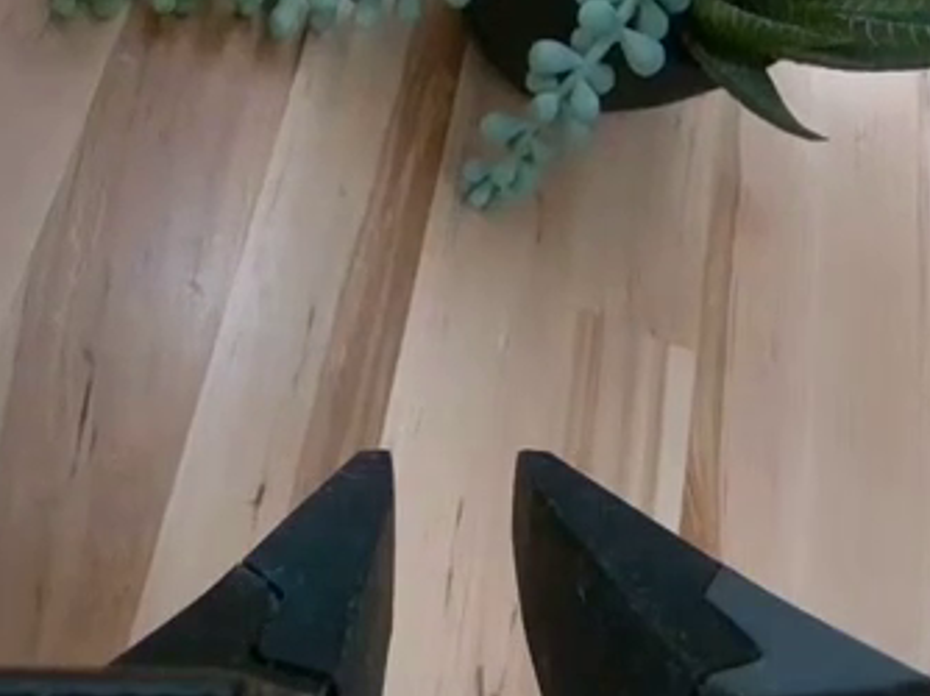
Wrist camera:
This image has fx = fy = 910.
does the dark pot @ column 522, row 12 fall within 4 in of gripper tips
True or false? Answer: false
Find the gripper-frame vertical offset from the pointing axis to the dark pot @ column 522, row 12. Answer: 2.2 in up
